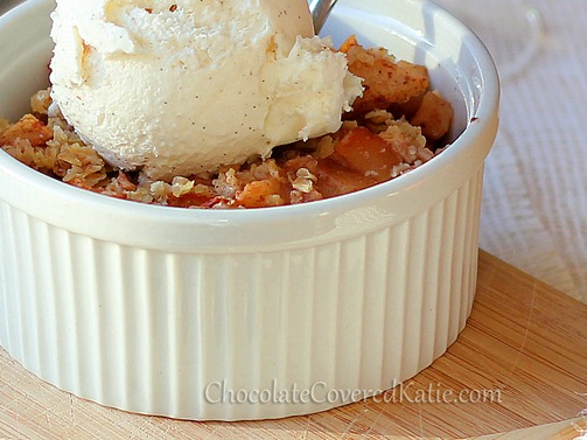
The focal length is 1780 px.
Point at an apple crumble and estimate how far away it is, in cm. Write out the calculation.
Position in the image: (288, 169)
Edge pixels: (8, 152), (449, 127)
Size in the image = sqrt((449 - 8)**2 + (152 - 127)**2) = 442 px
Actual size ~ 8.3 cm
Distance from the camera = focal length * actual size / size in the image = 1780 * 8.3 / 442 = 33.4 cm
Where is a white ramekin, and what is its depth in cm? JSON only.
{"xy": [230, 264], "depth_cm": 30.3}
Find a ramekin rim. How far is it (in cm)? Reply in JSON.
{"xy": [188, 214], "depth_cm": 30.0}
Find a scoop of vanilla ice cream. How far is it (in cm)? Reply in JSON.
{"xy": [189, 43], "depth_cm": 32.1}
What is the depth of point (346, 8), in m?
0.374
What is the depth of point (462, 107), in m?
0.346
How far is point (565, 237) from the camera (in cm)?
38.9
